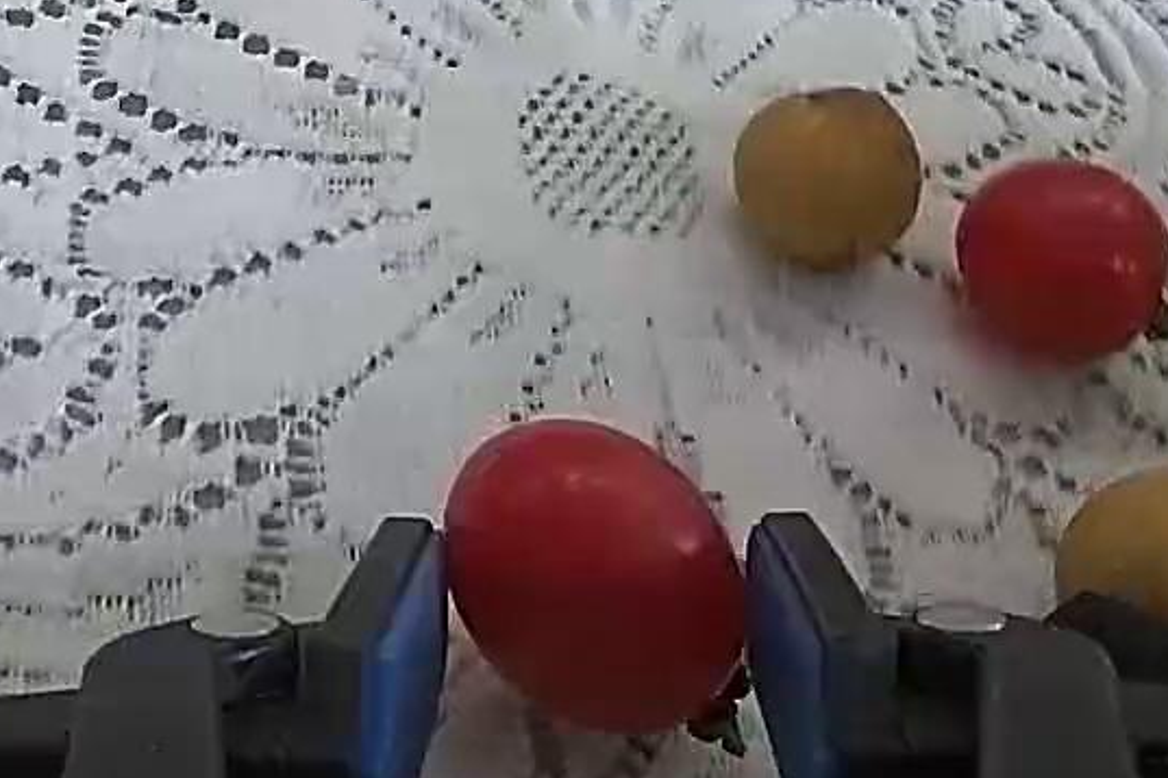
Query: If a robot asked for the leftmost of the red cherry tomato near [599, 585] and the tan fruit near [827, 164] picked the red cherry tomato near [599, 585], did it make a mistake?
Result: no
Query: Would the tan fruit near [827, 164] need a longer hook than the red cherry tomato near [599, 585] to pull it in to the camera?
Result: yes
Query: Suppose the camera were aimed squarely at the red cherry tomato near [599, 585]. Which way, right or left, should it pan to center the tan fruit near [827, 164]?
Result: right
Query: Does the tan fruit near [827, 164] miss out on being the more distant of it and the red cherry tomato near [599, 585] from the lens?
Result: no
